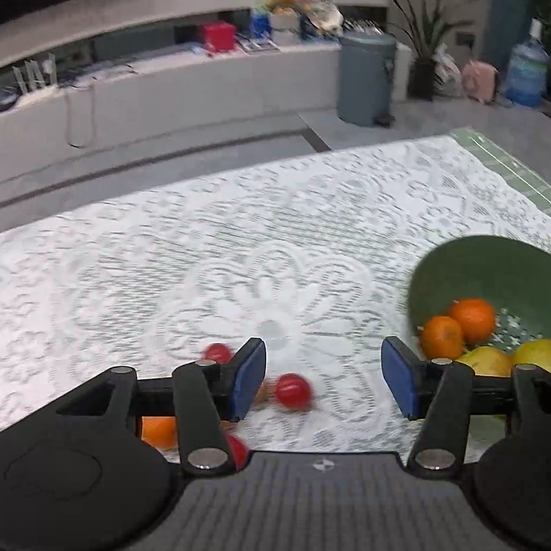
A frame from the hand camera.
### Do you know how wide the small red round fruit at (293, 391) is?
2.9 centimeters

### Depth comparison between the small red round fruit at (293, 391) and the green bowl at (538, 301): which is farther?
The green bowl

